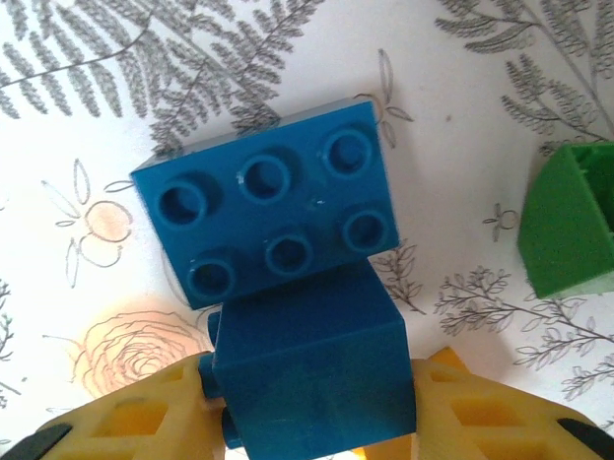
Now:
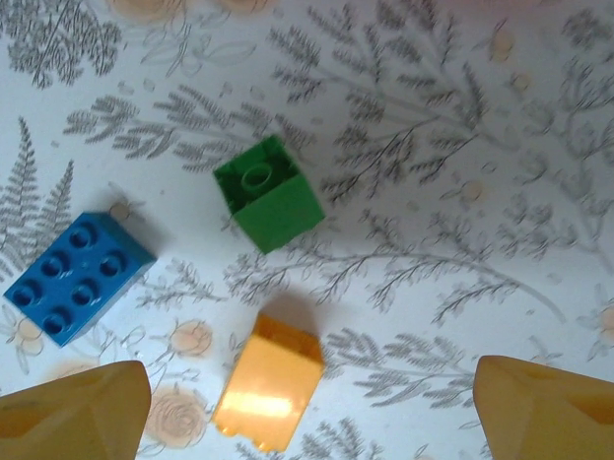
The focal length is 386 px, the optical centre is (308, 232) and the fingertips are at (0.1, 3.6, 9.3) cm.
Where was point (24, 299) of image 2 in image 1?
[182, 209]
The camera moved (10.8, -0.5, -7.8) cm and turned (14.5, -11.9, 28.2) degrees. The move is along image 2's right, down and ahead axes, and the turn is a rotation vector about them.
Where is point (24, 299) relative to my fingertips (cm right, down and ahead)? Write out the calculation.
Same point in image 1: (182, 209)
Lens distortion: small
Without the rotation = (182, 209) rotated by (-14.5, 11.9, -28.2) degrees = (288, 346)
Parallax in x = 288 - 24 = 264 px
Pixels from centre = 288 - 308 = -20 px
Depth = (focal length * move right - pixels from centre * move ahead) / parallax = (386 * 10.8 - (-20) * (-7.8)) / 264 = (4168.8 - 156) / 264 = 4012.8 / 264 = 15.2 cm
Right of the camera: about -11.4 cm
Down from the camera: about 2.7 cm
From the fingertips = (right, down, depth) - fingertips = (-11.4, 2.7, 15.2) - (0.1, 3.6, 9.3) = (-11.5, -0.9, 5.9) cm
Would the fingertips close on that exact spot? no
